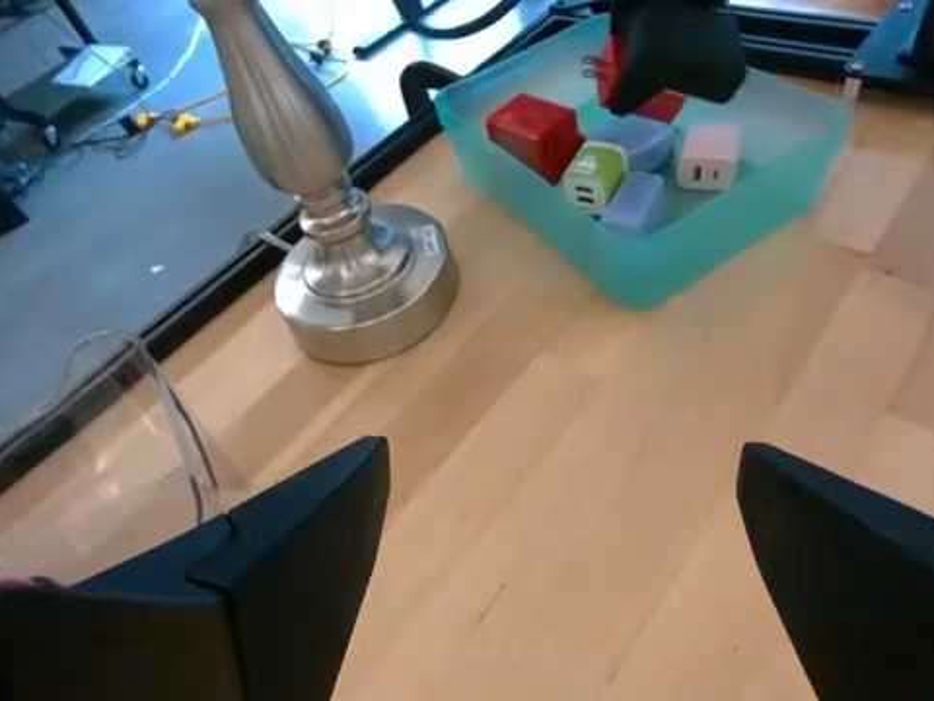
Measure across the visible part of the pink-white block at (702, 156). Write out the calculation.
Actual span ≈ 4.3 cm
Edge pixels: (676, 156), (738, 156)
Apparent span = 738 - 676 = 62 px
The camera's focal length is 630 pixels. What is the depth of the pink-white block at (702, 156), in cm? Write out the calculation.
Distance from the camera = focal length * actual span / apparent span = 630 * 4.3 / 62 = 43.7 cm
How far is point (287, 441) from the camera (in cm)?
39.6
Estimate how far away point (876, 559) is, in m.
0.07
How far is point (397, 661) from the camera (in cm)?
29.9
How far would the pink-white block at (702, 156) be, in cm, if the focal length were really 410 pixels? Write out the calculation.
Distance from the camera = focal length * actual span / apparent span = 410 * 4.3 / 62 = 28.4 cm
